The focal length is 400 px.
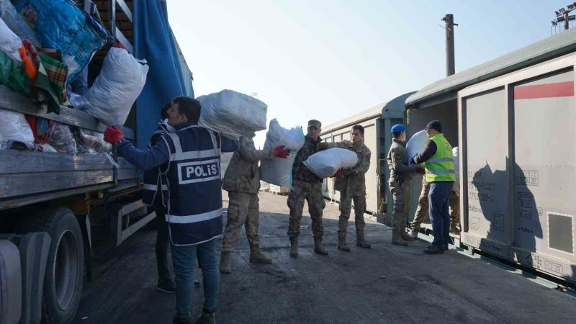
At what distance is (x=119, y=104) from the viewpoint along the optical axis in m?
3.38

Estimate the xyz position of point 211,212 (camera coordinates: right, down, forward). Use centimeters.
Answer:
(-57, 38, 298)

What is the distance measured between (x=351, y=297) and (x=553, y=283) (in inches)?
85.9

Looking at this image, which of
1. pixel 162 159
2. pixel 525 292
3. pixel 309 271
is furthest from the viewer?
pixel 309 271

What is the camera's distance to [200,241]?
2881 mm

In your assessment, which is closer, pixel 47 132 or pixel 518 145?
pixel 47 132

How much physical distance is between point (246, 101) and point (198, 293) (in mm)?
1952

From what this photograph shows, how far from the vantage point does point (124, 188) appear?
4031 mm

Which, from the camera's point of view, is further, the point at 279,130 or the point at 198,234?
the point at 279,130

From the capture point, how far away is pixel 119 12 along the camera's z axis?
4.19 metres

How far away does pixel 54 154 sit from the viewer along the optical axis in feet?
8.08

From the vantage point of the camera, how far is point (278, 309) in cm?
350

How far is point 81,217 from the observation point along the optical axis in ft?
11.1

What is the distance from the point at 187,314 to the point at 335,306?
1.37m

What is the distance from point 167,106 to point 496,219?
413cm

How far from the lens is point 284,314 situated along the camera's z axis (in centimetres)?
340

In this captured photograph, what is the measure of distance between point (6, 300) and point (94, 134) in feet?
5.01

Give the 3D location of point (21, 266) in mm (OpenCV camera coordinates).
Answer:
(-1549, 608, 2316)

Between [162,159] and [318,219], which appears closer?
[162,159]

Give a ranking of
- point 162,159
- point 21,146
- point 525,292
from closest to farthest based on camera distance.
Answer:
point 21,146 → point 162,159 → point 525,292

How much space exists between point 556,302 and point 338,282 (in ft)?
6.75

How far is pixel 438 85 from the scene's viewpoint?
6473mm

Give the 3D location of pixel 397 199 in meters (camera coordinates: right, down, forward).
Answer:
(1.73, 0.58, 6.29)
